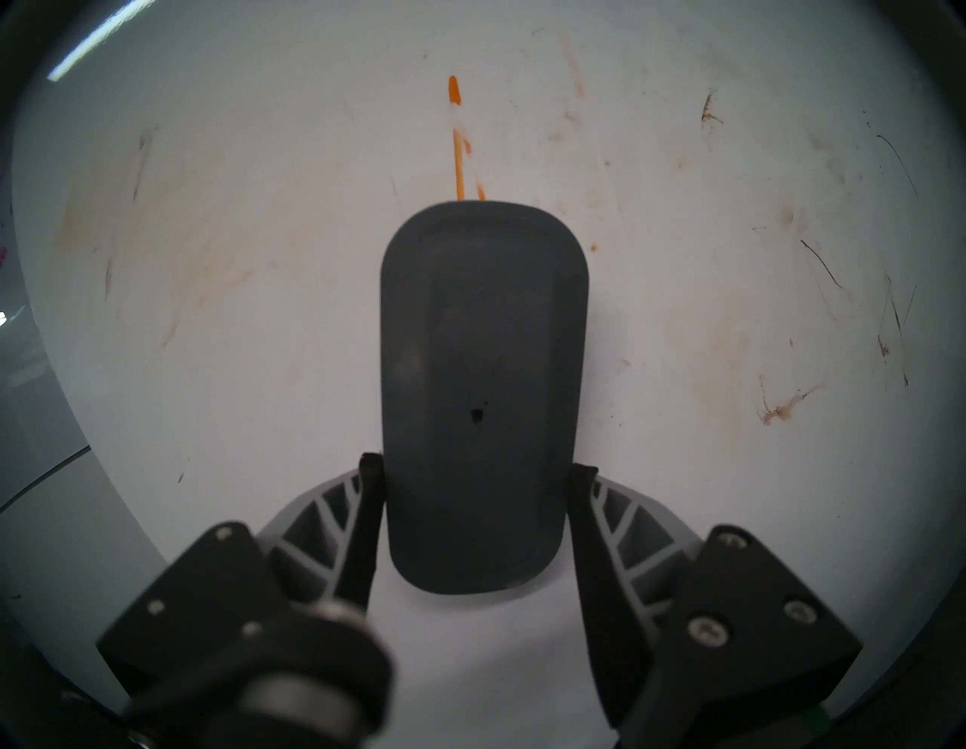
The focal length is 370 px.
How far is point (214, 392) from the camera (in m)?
0.12
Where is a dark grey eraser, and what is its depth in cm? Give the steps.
Position in the image: (480, 376)
Edges: (381, 397), (579, 397)
Span in pixels = 579 − 381 = 198 px
True span ≈ 5.8 cm
Distance = focal length × true span / span in pixels = 370 × 5.8 / 198 = 10.8 cm
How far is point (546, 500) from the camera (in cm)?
11.2
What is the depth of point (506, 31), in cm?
10.0
